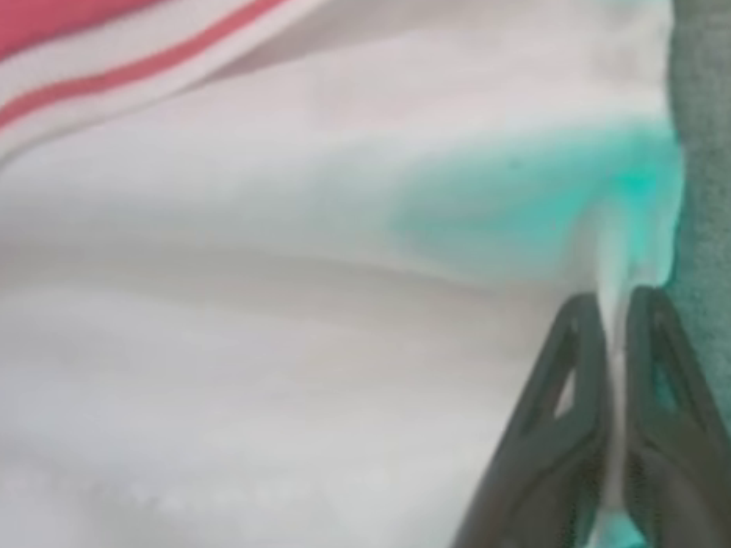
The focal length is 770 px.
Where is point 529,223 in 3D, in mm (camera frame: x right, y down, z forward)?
(20, -6, 97)

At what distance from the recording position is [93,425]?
4.91 inches

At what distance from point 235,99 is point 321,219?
0.021 meters

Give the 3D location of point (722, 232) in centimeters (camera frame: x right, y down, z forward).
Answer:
(4.4, -0.5, 9.0)

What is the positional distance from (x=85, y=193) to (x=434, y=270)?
48 millimetres

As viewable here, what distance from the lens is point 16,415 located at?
130 mm

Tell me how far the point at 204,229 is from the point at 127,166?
0.51 inches

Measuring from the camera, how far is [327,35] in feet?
0.366

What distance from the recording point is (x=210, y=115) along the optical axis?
0.113 metres

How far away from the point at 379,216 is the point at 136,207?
3.3 centimetres

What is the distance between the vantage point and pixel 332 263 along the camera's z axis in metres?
0.110

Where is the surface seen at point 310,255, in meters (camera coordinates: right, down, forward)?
(-0.007, -0.002, 0.110)

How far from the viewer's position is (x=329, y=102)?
107 millimetres

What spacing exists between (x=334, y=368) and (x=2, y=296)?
0.167 feet

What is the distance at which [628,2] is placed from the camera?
3.81 inches

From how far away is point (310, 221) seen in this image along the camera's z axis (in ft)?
0.348

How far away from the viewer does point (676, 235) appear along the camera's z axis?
9.2 centimetres
